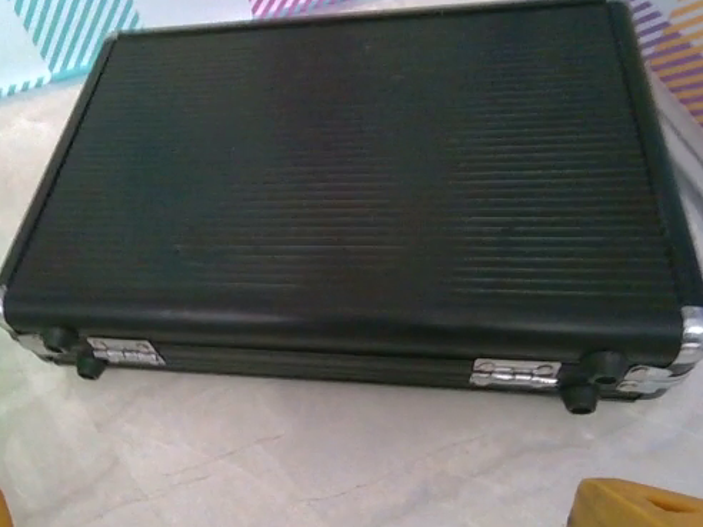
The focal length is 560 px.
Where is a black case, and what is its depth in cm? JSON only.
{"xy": [410, 197], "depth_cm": 24.2}
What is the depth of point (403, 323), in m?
0.215
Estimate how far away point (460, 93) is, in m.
0.268
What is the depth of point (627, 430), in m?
0.240
